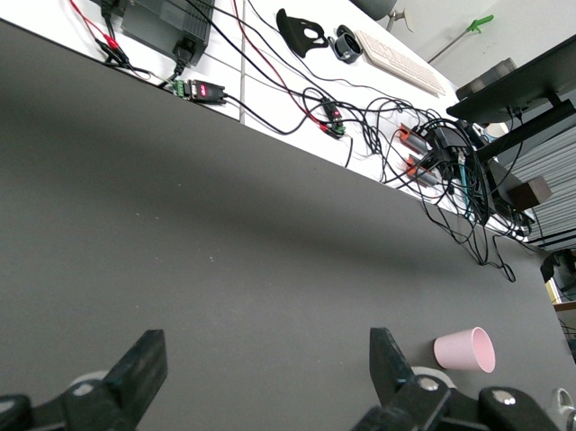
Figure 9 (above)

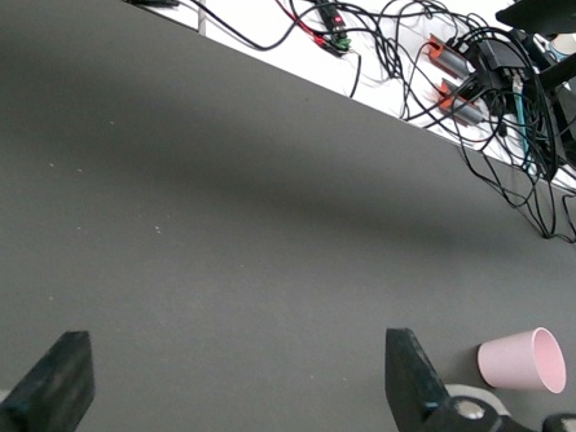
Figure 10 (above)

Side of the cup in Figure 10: right.
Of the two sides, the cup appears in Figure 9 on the right.
